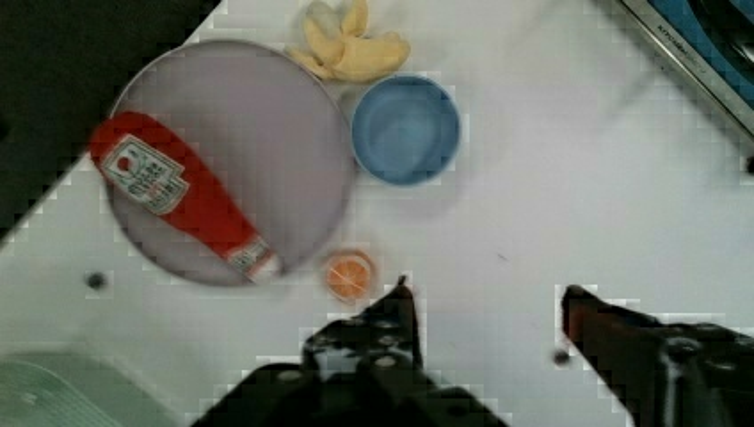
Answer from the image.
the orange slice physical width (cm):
5.6
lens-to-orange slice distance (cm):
59.0
